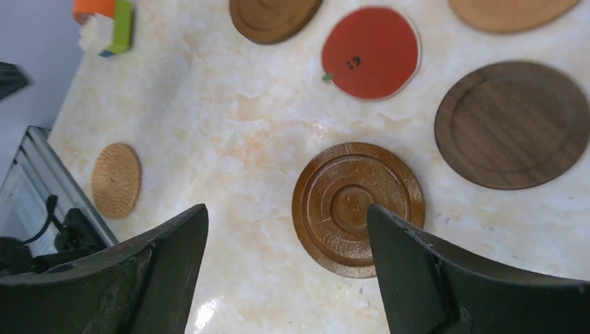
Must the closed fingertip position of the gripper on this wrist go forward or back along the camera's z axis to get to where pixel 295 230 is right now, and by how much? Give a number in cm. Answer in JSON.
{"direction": "forward", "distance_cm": 11.8}

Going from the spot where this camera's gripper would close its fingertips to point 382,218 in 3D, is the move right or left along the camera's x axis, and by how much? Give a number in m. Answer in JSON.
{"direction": "right", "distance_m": 0.041}

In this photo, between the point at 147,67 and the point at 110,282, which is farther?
the point at 147,67

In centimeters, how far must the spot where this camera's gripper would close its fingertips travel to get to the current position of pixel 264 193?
14.9

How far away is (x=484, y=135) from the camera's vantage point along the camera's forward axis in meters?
0.211

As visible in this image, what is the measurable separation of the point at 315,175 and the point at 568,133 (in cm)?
17.5

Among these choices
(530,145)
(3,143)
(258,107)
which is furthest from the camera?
(3,143)

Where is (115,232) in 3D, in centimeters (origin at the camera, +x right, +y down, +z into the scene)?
(-23.7, 8.4, 39.5)

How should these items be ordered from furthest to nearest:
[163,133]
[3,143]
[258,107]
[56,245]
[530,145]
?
1. [3,143]
2. [56,245]
3. [163,133]
4. [258,107]
5. [530,145]

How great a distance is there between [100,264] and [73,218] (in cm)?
44.2

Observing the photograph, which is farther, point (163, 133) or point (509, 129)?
point (163, 133)

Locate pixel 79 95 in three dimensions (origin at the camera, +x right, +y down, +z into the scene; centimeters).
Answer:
(-33.3, -11.3, 45.9)

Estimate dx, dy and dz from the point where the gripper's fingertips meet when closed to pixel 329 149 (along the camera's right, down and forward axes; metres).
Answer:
(0.033, -0.037, 0.109)

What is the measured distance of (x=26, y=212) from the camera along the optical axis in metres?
0.499

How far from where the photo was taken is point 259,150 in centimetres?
30.2

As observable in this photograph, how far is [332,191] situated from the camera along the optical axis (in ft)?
0.840

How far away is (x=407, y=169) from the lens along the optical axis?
8.97 inches

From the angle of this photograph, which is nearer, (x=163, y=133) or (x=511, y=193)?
(x=511, y=193)

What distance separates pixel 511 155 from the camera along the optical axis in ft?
0.663

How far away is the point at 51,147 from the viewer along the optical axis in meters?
0.495

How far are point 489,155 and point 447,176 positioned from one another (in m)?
0.031

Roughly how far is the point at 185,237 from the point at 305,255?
0.171 metres

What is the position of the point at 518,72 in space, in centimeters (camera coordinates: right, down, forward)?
(15.3, -6.6, 20.4)

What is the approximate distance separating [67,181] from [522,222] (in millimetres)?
563

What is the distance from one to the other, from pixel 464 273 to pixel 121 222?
0.421m

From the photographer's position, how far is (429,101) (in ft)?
0.768

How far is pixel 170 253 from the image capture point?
4.02 inches
